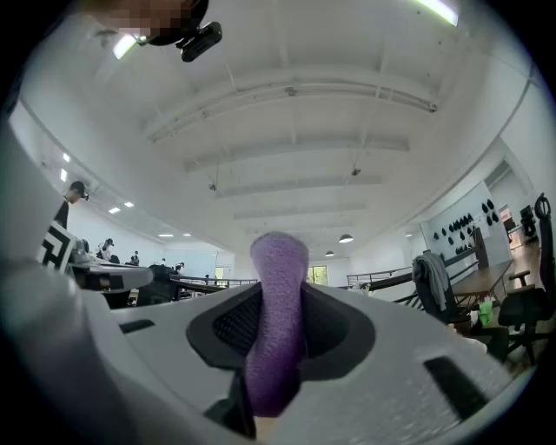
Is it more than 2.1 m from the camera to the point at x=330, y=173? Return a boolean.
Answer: True
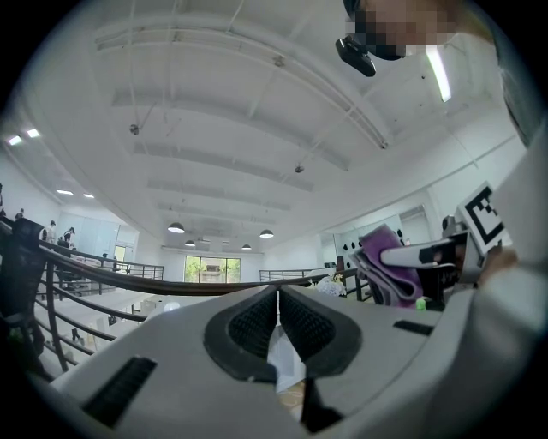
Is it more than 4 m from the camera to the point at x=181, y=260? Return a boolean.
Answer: True
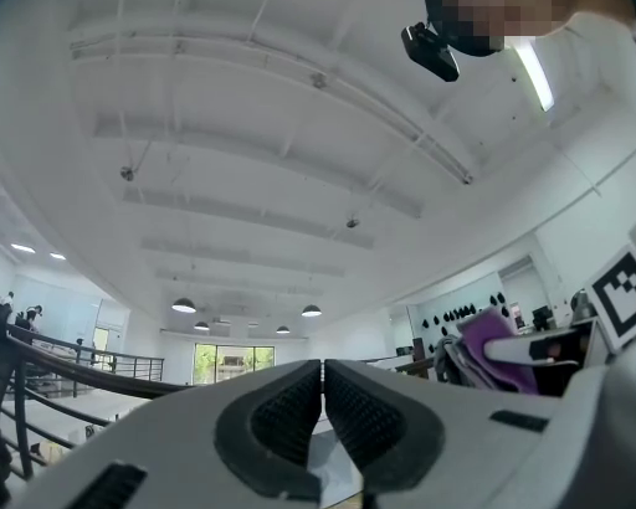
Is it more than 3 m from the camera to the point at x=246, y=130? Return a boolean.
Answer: False
